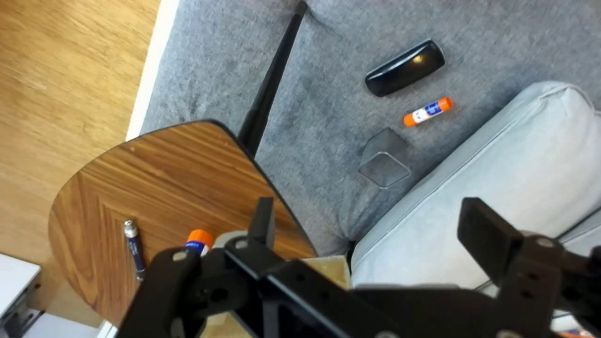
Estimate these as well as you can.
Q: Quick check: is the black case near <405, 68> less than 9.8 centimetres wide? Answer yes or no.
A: Yes
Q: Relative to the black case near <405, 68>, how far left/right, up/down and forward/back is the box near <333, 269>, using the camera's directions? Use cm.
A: Left 16.9 centimetres, then down 31.1 centimetres, then back 30.0 centimetres
